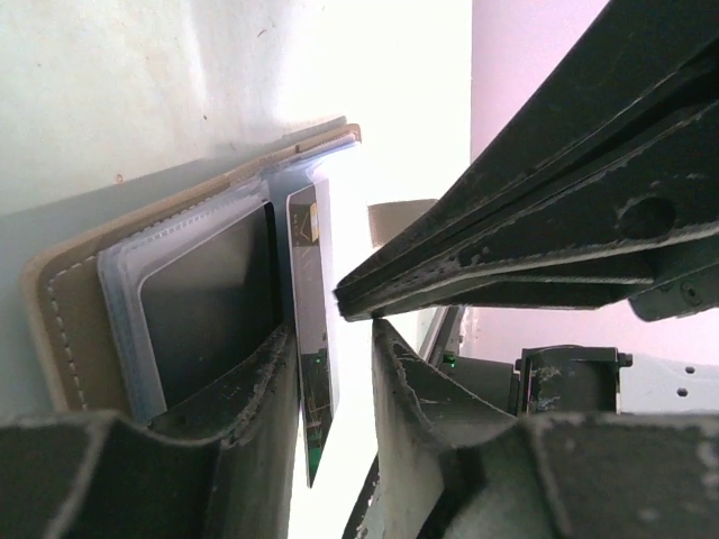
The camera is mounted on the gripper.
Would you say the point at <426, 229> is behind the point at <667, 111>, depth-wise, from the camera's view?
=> yep
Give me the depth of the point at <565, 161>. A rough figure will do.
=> 10 centimeters
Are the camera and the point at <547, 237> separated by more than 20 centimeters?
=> nope
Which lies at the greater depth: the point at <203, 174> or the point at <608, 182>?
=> the point at <203, 174>
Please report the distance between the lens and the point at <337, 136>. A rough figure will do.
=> 20 centimeters
